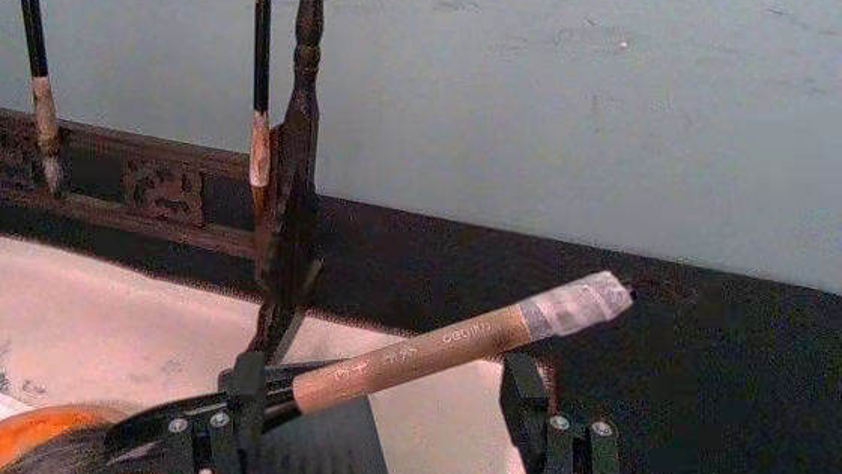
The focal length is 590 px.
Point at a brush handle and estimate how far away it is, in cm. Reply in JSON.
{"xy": [593, 300], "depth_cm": 18.4}
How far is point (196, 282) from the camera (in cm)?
36.9
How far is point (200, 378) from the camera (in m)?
0.307
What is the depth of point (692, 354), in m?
0.349
